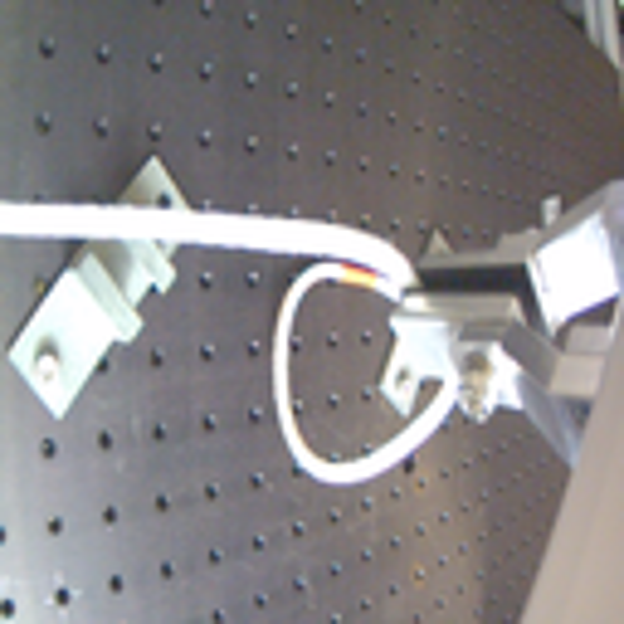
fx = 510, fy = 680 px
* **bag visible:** No.
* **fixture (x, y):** (95, 280)
